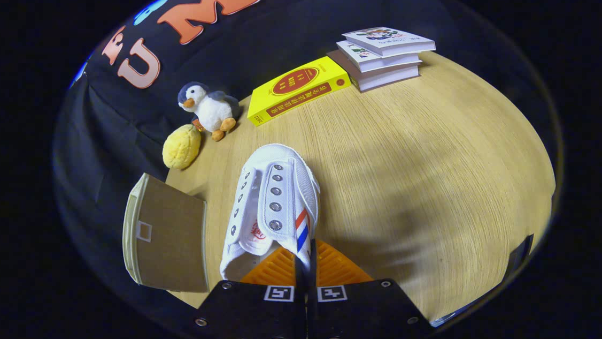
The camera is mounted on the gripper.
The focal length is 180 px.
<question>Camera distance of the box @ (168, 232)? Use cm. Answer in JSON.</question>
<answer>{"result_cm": 24.0}</answer>
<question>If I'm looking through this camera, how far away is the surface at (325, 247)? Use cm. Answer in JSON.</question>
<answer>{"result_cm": 12.4}</answer>
